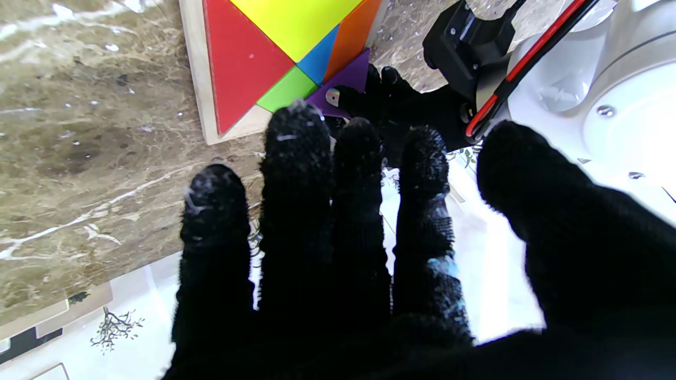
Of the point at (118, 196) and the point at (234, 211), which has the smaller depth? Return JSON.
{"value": "point at (234, 211)"}
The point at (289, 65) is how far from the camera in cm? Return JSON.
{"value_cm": 24.1}
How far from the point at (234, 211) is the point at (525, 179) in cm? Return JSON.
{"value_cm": 8.0}
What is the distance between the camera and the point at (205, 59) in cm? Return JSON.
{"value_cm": 19.8}
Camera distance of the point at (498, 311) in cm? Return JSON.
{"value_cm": 55.9}
